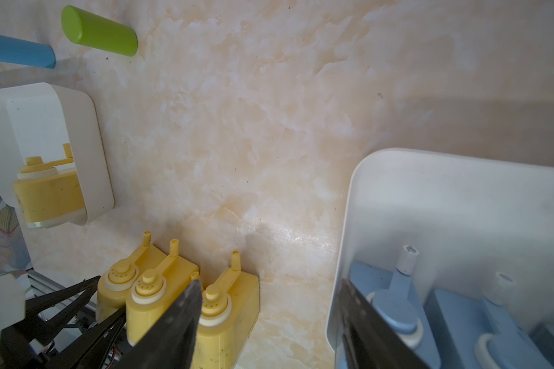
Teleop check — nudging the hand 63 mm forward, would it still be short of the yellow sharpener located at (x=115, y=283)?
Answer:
yes
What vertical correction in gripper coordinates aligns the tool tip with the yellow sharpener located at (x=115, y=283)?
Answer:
down: 126 mm
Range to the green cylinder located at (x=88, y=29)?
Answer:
~197 mm
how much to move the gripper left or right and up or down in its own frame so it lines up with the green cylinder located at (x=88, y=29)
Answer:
left: 175 mm / up: 118 mm
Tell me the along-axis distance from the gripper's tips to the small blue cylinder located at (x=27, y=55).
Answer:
~248 mm
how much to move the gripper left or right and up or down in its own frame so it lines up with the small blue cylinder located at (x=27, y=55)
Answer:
left: 327 mm / up: 101 mm
